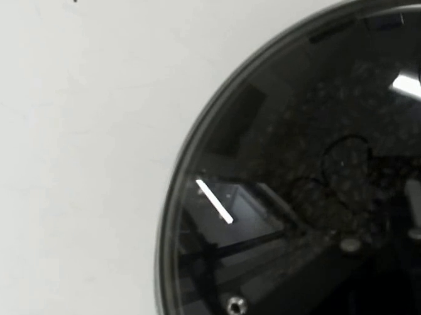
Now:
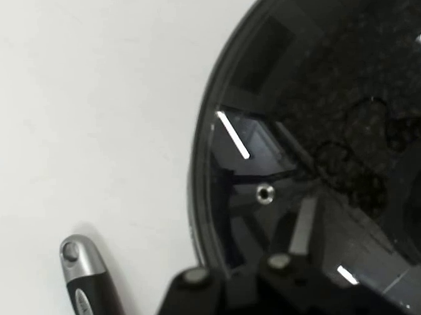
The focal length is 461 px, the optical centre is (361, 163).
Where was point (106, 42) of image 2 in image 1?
[57, 139]
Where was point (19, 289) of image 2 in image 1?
out of view
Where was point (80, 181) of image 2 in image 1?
[44, 286]
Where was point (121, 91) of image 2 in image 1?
[78, 186]
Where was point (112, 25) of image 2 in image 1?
[62, 120]
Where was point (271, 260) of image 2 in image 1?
on the gripper
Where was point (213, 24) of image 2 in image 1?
[167, 106]
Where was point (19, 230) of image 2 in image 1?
out of view
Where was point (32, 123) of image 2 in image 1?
out of view
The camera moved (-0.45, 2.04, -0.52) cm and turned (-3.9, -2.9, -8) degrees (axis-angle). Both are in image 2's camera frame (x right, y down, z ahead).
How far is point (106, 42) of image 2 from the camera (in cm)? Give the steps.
In image 1: (57, 139)
Lens distortion: small
With the camera's turn undone = (57, 139) rotated by (3.9, 2.9, 8) degrees = (95, 69)
Parallax in y = 69 - 42 = 27 px
Pixels from centre = 69 - 163 = -94 px
Depth = (focal length * move down - pixels from centre * move ahead) / parallax = (461 * 2.04 - (-94) * (-0.52)) / 27 = (940.44 - 48.88) / 27 = 891.56 / 27 = 33.0 cm
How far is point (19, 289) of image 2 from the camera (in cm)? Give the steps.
In image 1: out of view, so can't triangulate
Depth ≈ 36.8 cm
